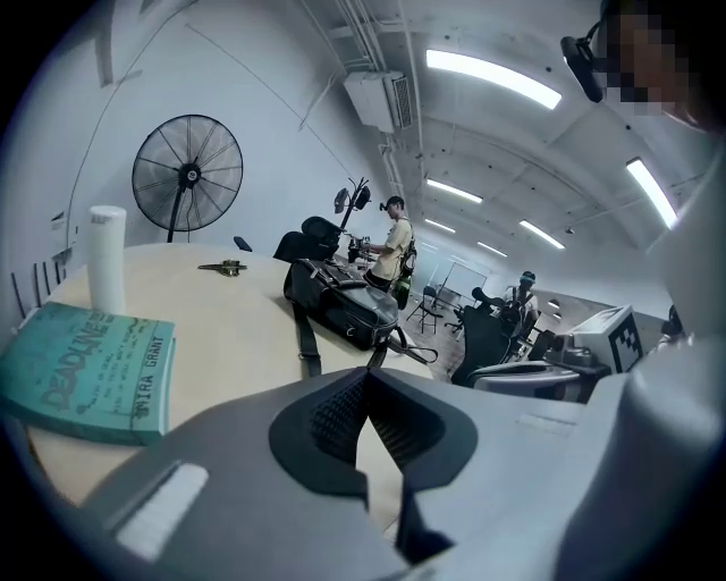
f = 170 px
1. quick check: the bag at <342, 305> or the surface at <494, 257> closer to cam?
the bag at <342, 305>
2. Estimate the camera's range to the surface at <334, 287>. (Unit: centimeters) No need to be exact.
about 41 cm
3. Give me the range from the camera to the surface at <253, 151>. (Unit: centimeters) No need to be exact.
about 117 cm
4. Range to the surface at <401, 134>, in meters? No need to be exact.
about 2.53 m
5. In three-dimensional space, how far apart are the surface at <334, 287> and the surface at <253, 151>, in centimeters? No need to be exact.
about 175 cm
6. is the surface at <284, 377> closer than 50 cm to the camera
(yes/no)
yes
